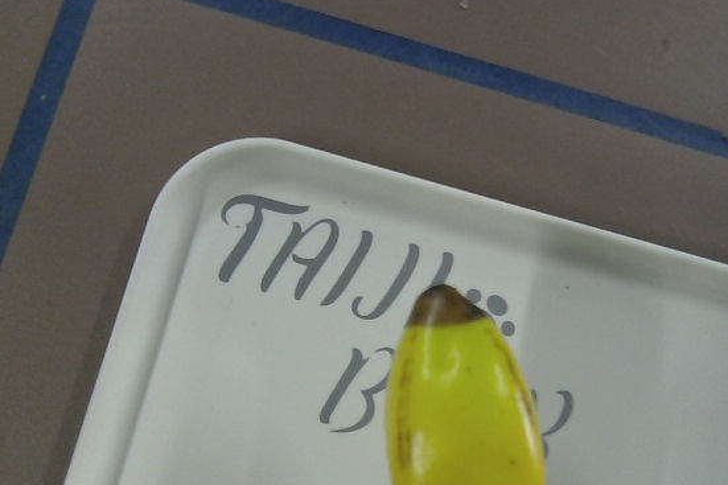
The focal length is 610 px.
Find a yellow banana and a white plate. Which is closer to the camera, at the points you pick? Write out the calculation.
Yellow banana: pixel (465, 443), depth: about 12.2 cm
White plate: pixel (685, 373), depth: about 21.4 cm
Compare the depths: 12.2 < 21.4
Closer: yellow banana
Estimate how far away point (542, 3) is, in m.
0.229
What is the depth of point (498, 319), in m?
0.209
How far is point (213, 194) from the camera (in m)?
0.200
